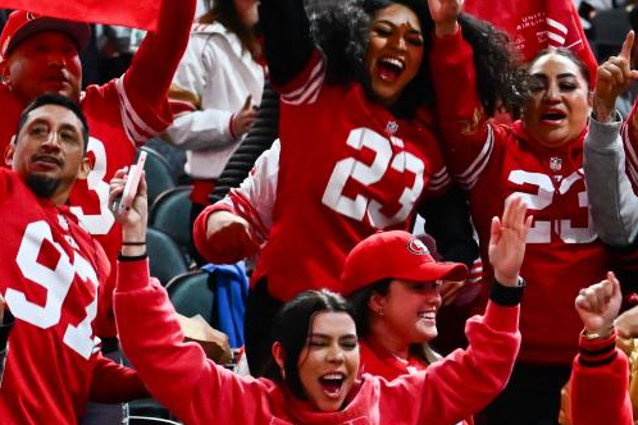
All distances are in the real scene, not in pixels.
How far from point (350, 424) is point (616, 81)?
2811 millimetres

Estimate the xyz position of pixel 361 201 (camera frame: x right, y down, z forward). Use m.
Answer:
(0.12, -0.03, 12.37)

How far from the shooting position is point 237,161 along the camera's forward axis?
13217 millimetres

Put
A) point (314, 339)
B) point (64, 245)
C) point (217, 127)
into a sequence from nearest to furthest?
point (314, 339)
point (64, 245)
point (217, 127)

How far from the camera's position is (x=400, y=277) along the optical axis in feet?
36.7

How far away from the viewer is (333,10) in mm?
12660

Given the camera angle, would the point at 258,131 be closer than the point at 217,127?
Yes

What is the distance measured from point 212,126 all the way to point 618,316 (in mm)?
3902

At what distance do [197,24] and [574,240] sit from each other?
14.4 ft

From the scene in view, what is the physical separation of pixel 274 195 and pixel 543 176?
982 mm

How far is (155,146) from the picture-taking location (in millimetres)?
18411

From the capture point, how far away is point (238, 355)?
44.3 feet

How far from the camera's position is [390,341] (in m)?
11.3

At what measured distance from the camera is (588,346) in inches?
401

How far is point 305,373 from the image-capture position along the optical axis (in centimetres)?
1014

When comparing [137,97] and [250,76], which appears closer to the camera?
[137,97]

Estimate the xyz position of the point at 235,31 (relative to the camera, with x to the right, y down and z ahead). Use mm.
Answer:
(-318, -688, 16919)

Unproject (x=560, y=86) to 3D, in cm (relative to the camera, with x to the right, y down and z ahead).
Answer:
(72, -37, 1325)

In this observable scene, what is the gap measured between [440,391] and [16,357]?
157 centimetres

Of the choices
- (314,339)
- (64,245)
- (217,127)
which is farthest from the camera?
(217,127)

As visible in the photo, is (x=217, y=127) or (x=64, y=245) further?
(x=217, y=127)

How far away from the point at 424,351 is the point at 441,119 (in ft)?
3.81

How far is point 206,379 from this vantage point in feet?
33.3
